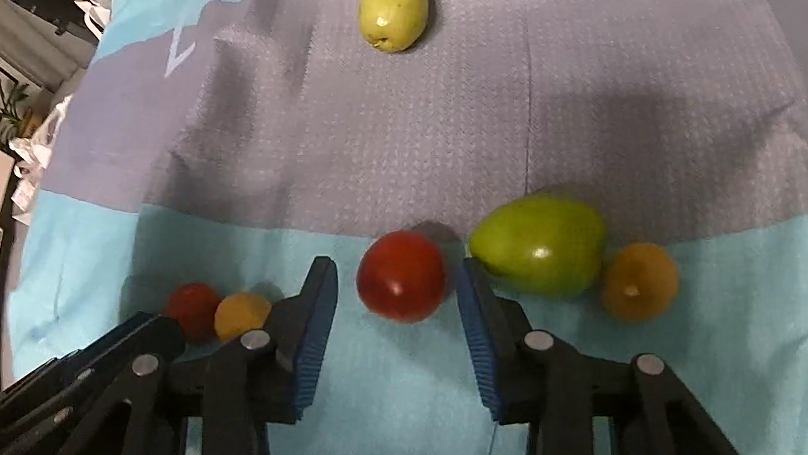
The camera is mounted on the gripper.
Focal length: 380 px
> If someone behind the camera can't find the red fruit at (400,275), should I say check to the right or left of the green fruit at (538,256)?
Left
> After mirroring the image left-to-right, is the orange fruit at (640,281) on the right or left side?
Left
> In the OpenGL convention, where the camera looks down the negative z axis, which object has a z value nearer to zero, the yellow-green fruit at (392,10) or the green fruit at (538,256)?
The green fruit
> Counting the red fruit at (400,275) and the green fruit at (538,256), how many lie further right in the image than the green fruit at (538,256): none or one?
None
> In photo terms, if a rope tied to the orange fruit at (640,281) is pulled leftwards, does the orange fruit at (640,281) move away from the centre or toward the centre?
Toward the centre
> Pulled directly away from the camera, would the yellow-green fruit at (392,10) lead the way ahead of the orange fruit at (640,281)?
Yes
